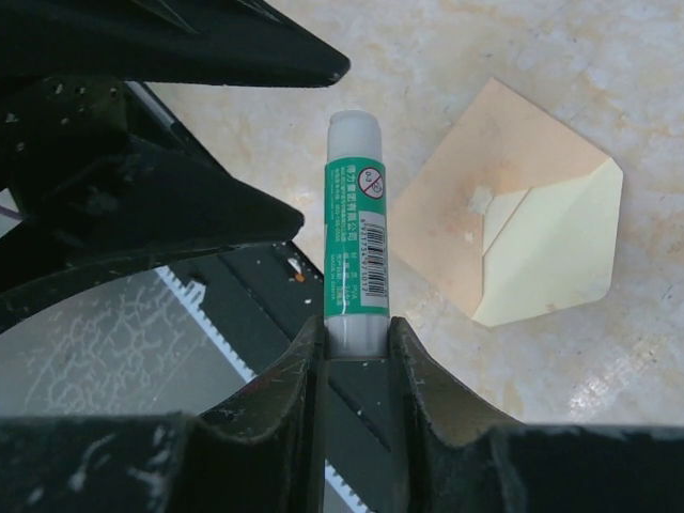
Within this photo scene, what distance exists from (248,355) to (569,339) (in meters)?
0.287

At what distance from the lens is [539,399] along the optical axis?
1.152 ft

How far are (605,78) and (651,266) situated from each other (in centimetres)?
14.4

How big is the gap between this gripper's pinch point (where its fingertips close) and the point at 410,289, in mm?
250

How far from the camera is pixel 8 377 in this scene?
598 mm

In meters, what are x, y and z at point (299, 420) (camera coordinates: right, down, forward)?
(-0.006, 0.025, 0.070)

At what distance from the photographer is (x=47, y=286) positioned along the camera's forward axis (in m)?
0.152

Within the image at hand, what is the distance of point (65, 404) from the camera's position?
55.6 cm

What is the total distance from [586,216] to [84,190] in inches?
12.63

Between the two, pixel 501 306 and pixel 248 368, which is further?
pixel 248 368

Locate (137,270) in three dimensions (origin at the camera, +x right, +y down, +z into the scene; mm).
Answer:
(-71, 5, 167)

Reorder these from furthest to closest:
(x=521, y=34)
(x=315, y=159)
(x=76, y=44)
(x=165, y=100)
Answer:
1. (x=165, y=100)
2. (x=315, y=159)
3. (x=521, y=34)
4. (x=76, y=44)

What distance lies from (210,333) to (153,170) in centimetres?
32.0

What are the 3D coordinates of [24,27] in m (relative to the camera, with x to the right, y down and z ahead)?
(-0.060, -0.044, 0.092)

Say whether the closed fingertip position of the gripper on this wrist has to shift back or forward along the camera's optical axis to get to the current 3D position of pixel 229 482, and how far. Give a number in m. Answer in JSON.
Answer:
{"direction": "back", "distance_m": 0.108}

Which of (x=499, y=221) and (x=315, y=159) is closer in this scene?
(x=499, y=221)

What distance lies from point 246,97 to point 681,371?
17.24 inches

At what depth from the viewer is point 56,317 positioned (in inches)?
22.18

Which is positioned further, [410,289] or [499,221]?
[410,289]

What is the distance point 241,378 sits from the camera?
0.460 metres

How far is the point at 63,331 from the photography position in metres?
0.558

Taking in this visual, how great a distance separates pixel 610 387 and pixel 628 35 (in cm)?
26.1

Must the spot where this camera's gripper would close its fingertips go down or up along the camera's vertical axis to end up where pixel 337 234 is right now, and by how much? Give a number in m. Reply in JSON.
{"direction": "up", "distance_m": 0.028}

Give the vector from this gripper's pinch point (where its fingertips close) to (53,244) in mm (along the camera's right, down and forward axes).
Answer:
(-98, -25, 4)

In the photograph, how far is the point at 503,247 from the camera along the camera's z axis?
0.359 metres

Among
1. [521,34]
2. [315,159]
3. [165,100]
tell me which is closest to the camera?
[521,34]

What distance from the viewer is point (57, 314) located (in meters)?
0.562
